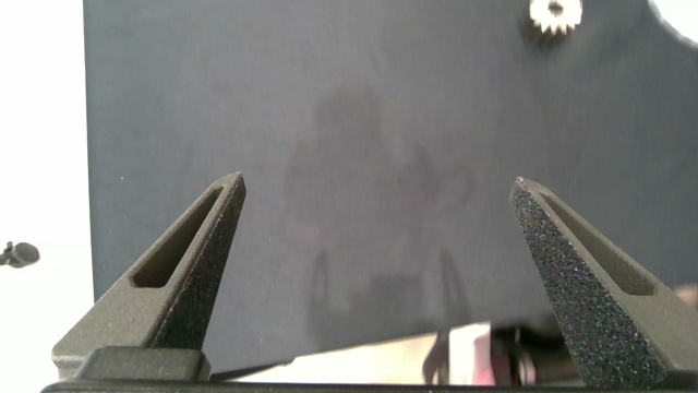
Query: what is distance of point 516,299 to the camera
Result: Approx. 11.5 inches
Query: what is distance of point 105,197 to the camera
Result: Approx. 13.5 inches
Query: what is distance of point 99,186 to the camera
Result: Approx. 13.6 inches
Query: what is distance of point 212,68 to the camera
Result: Approx. 14.1 inches
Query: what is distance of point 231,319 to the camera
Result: Approx. 12.3 inches
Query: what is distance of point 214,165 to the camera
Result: Approx. 13.3 inches
